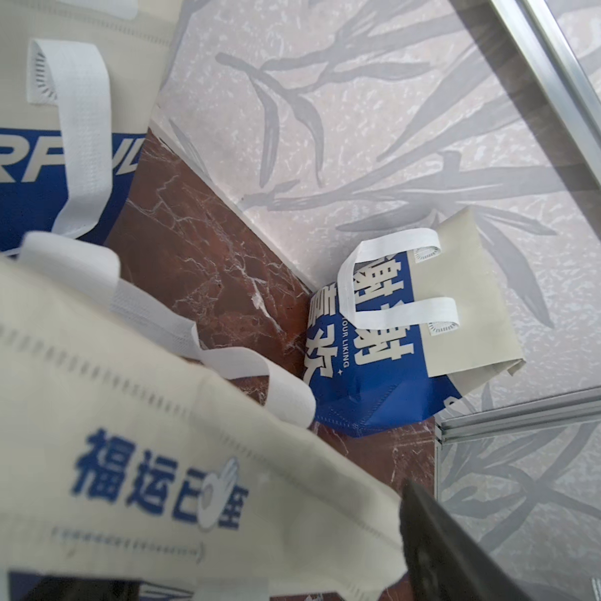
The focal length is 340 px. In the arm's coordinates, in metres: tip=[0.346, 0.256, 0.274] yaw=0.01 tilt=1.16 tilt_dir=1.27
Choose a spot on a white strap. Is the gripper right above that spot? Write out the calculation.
White strap: pixel (432, 309)
Going straight down, the gripper lands at: (84, 529)
Error right in the image ≈ 0.235 m
Error up in the image ≈ 0.178 m
Image right, in the arm's axes = (cos(yaw), sin(yaw)) = (cos(0.01), sin(0.01)) = (1.000, 0.010)
Image up, in the arm's axes = (-sin(yaw), cos(yaw)) = (-0.010, 1.000)
Move = error right × image right + error up × image up = 0.235 × (1.000, 0.010) + 0.178 × (-0.010, 1.000) = (0.233, 0.180) m
Goal = tip + move = (0.346, 0.256) + (0.233, 0.180) = (0.579, 0.436) m
Distance to move = √(0.233² + 0.180²) = 0.294 m
Lined up (within 0.02 m)? 0.294 ≥ 0.02, so no
